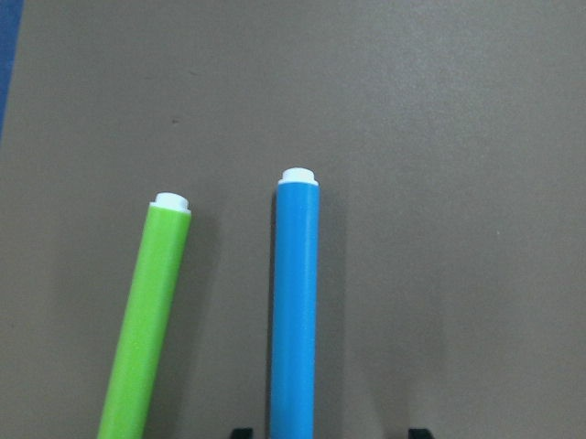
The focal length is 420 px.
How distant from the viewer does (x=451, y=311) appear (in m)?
0.163

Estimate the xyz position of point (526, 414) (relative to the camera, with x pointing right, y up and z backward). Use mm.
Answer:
(88, -74, -159)

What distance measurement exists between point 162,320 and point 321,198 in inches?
2.96

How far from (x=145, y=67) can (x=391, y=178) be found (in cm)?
11.0

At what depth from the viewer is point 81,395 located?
6.32 inches

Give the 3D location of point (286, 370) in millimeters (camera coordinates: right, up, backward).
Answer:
(-2, -54, -148)

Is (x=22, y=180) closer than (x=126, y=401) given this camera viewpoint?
No

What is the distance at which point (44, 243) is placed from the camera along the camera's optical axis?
0.166m

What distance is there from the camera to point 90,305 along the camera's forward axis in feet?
0.537

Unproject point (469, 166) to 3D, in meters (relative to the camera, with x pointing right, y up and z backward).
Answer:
(0.070, 0.020, -0.168)

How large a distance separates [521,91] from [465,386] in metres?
0.119

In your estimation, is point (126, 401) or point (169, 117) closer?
point (126, 401)

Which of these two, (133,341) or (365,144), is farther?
(365,144)

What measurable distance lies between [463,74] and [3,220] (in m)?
0.194

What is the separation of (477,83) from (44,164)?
0.178m

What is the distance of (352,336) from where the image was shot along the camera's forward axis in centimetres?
16.2

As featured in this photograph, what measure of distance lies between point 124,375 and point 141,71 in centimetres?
11.8

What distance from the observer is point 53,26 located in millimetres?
175

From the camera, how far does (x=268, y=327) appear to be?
16.3 centimetres

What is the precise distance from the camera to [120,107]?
0.172m

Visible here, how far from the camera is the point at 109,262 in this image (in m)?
0.165
